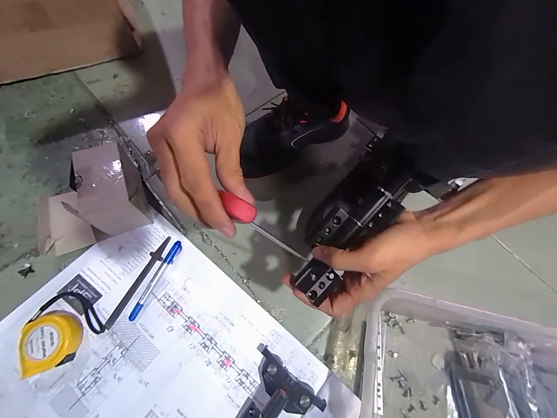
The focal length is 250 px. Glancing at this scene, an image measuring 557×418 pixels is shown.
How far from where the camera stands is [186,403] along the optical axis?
0.34 m

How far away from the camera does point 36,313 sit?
350 millimetres

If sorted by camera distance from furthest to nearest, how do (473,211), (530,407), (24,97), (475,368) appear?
(24,97) → (475,368) → (530,407) → (473,211)

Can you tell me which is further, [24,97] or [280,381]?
[24,97]

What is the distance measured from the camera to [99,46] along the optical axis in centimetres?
52.3

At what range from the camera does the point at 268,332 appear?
38.3cm

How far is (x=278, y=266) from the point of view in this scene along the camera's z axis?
1.397ft

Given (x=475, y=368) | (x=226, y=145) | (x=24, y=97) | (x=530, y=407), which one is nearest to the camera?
(x=226, y=145)

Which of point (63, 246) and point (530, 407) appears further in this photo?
point (63, 246)

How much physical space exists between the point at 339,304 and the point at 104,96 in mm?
594

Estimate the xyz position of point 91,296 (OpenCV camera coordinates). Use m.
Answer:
(-0.283, 0.132, 0.378)

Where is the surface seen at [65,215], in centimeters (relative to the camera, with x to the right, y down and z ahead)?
(-35.0, 1.0, 41.1)

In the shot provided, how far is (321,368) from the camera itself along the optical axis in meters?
0.36

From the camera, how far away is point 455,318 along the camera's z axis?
368mm

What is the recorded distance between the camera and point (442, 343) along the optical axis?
396 mm

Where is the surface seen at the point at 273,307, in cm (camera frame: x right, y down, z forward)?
(-0.7, 15.8, 40.0)

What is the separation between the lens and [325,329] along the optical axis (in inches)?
15.60

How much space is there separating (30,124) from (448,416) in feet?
2.83

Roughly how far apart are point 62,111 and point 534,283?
3.198 feet

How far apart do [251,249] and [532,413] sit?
0.42 meters

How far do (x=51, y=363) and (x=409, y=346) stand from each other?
0.50m

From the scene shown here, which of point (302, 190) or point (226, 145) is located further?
point (302, 190)

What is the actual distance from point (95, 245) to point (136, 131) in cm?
23.5
